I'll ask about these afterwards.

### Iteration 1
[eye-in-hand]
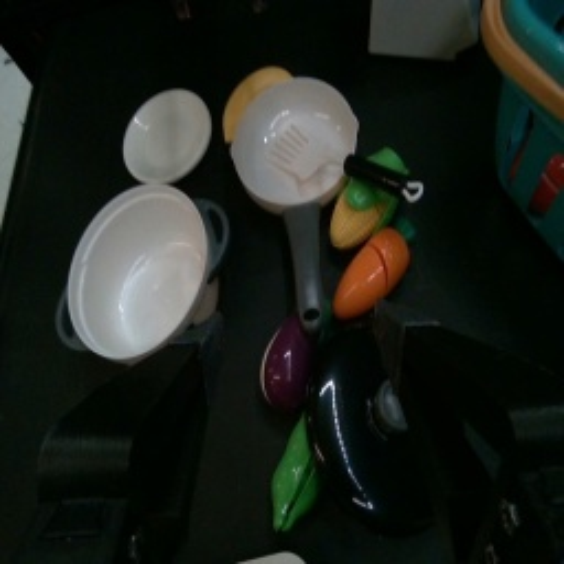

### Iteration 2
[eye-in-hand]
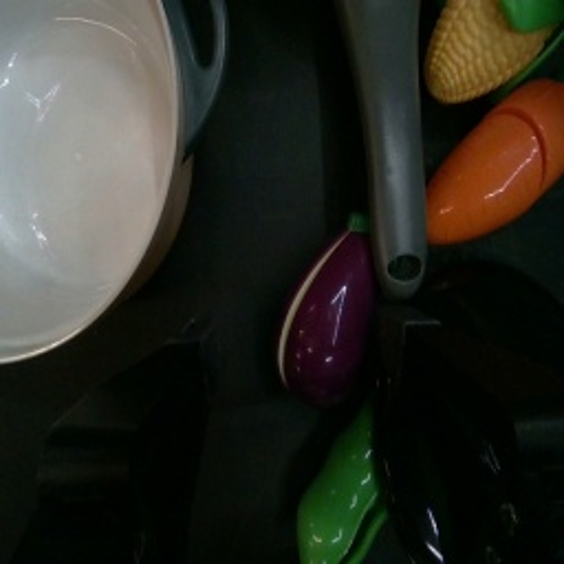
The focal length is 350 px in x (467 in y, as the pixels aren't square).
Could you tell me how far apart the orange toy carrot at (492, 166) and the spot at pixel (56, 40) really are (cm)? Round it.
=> 19 centimeters
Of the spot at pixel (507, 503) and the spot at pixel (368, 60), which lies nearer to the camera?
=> The spot at pixel (507, 503)
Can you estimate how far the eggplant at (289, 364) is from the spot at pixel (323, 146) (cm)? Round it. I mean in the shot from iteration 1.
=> 17 centimeters
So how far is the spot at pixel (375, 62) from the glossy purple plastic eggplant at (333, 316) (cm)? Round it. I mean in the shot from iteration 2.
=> 8 centimeters
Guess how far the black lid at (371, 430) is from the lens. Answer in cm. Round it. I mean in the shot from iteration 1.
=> 23 centimeters
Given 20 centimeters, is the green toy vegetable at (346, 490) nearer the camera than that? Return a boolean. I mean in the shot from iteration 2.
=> True
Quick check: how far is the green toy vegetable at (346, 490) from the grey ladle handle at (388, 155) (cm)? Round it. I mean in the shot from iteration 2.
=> 10 centimeters
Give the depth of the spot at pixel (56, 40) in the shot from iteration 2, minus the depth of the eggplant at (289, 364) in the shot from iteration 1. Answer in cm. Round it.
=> -11 centimeters
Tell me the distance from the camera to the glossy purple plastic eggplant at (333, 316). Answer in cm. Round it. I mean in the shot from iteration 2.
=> 14 centimeters
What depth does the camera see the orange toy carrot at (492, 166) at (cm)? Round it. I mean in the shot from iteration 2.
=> 14 centimeters
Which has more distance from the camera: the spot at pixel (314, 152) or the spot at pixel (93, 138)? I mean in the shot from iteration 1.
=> The spot at pixel (93, 138)
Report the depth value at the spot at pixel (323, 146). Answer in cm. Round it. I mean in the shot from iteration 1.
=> 35 centimeters
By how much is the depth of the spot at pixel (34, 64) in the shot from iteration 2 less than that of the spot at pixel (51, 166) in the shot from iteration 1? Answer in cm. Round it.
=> 26 centimeters
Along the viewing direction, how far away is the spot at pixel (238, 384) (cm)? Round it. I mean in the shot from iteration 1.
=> 29 centimeters
